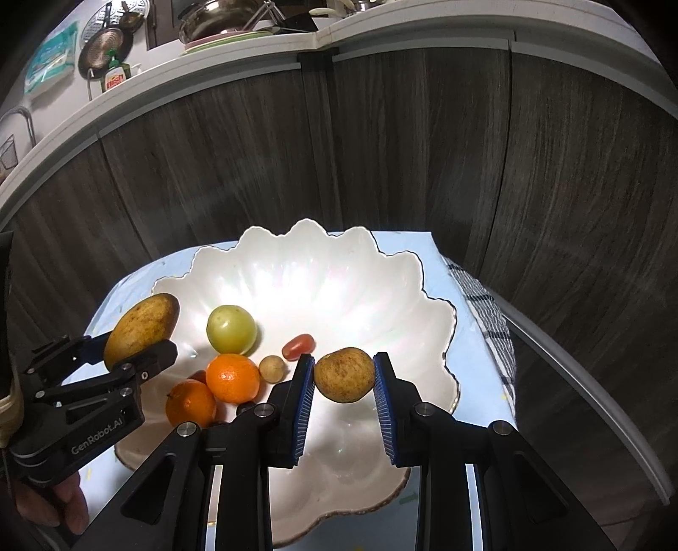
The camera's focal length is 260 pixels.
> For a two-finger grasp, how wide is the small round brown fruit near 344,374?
~2.6cm
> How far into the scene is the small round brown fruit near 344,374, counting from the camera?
~10.2cm
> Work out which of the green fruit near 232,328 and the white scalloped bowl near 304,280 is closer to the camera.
the green fruit
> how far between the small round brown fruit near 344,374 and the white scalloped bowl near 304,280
~18.1cm
